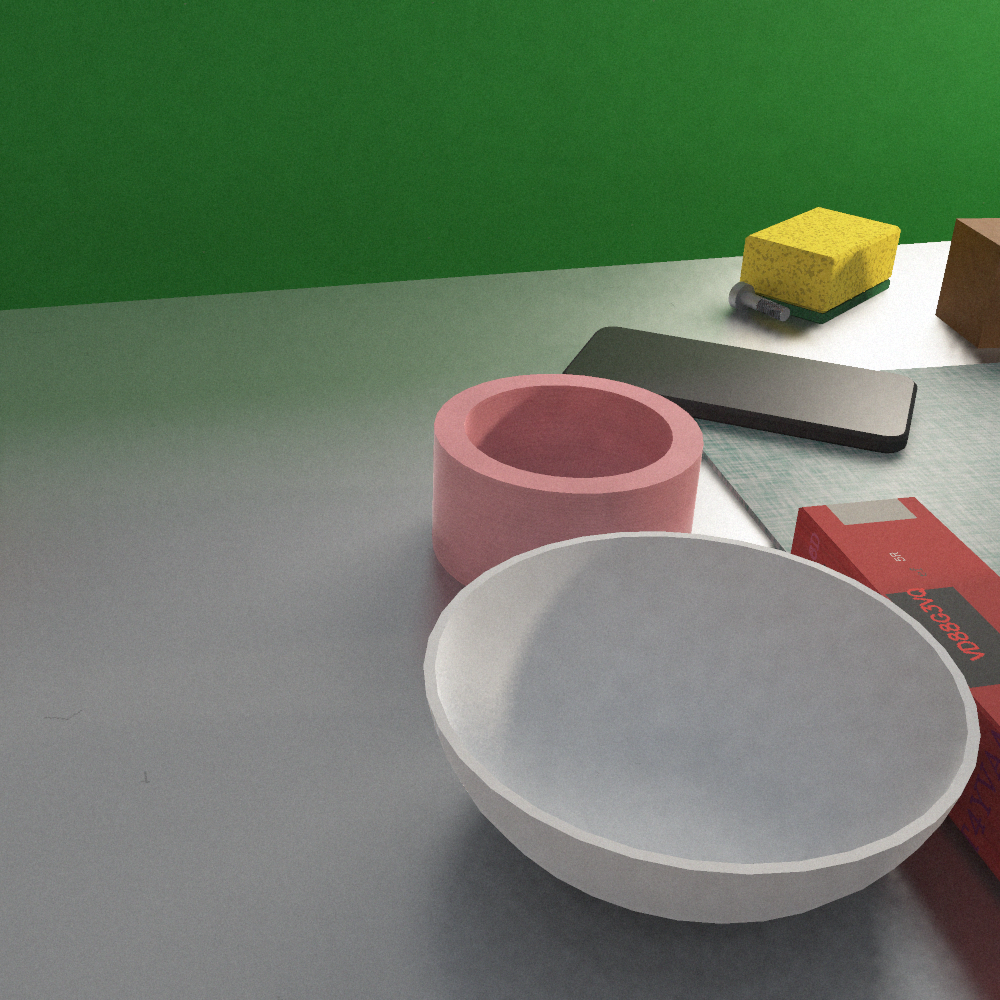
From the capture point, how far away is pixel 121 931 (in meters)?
0.314

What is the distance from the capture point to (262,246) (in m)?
0.826

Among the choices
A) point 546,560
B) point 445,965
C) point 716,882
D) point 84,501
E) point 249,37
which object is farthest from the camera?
point 249,37

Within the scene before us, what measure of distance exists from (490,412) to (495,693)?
149 millimetres

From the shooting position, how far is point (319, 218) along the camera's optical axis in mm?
830

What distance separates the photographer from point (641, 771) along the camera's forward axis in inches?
14.48

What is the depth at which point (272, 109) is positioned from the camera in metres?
0.787

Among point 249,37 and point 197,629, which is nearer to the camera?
point 197,629

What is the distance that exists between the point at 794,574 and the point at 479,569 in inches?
4.49

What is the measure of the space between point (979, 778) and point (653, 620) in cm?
10.6

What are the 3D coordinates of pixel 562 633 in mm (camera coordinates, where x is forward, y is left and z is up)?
(391, -19, -41)

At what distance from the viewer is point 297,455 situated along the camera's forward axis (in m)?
0.538

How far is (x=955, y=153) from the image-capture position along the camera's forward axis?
0.964 meters

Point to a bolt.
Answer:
(750,299)

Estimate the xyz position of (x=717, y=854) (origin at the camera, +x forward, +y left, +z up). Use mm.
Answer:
(340, -58, -95)

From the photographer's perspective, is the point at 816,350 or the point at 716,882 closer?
the point at 716,882

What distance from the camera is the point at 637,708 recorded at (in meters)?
0.390

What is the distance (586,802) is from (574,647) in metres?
0.053
